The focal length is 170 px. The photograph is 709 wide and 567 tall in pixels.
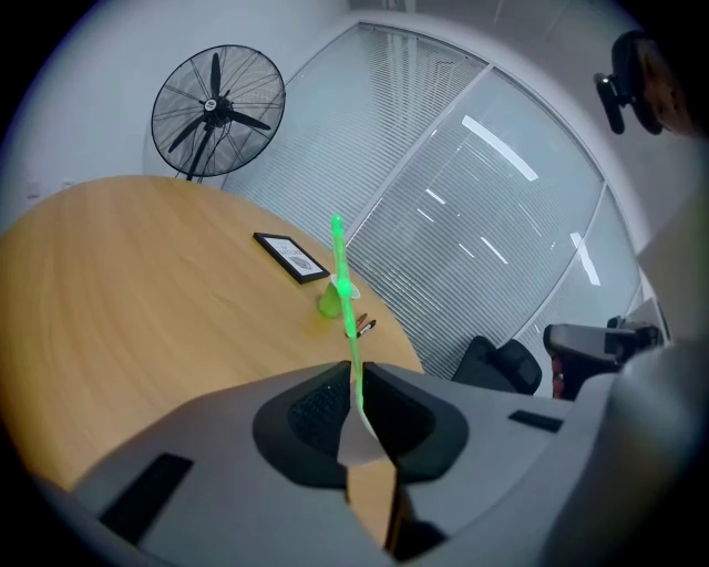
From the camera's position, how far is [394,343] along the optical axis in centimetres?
45.6

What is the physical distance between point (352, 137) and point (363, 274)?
749 mm

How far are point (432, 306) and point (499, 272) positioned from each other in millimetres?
393

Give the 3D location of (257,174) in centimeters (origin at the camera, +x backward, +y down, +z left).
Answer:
(-89.3, -71.2, 64.5)

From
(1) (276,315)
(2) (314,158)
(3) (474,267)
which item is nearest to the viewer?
(1) (276,315)

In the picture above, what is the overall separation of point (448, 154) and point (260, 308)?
1003 mm

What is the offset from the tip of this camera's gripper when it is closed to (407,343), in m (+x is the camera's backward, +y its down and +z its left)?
(-0.397, 0.144, -0.156)

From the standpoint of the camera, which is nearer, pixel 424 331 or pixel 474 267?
pixel 474 267

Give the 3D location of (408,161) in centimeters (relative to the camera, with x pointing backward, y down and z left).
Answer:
(-69.9, -60.0, -25.7)

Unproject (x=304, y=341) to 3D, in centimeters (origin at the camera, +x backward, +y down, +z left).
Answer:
(-25.9, 9.7, 8.5)

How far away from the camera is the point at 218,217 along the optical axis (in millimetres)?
357

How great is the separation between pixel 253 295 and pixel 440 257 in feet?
2.620

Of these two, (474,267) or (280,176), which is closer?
(474,267)

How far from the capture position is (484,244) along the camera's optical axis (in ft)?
2.297

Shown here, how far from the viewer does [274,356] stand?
0.663 ft

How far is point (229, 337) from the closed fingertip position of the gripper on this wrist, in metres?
0.182

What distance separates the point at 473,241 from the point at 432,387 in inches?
34.63

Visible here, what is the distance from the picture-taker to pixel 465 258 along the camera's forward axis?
74.0 centimetres

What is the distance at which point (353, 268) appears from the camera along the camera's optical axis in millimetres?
899

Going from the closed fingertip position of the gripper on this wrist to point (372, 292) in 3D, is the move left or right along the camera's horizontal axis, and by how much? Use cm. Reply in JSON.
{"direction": "right", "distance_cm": 6.2}

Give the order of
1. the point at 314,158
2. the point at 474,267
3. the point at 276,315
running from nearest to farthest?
the point at 276,315, the point at 474,267, the point at 314,158

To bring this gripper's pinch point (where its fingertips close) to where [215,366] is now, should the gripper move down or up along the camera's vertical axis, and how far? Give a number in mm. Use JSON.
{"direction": "down", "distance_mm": 38}

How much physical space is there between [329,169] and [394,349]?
906 mm

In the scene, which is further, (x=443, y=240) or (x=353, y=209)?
(x=353, y=209)

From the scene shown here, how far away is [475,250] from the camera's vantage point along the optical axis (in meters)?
0.719

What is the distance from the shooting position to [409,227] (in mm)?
784

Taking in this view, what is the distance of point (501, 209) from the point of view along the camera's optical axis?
0.641 meters
